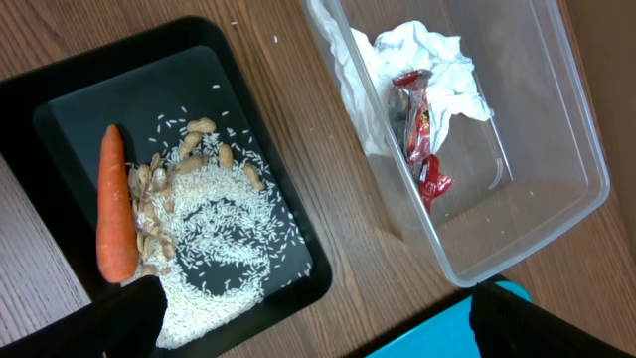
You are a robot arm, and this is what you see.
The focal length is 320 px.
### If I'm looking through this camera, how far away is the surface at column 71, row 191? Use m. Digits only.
0.28

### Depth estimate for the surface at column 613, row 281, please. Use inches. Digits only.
17

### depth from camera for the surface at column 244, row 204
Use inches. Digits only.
12

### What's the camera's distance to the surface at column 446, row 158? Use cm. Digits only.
37

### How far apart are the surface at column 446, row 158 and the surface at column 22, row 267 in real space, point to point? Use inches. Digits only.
17

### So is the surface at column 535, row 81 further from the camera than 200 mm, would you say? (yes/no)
yes

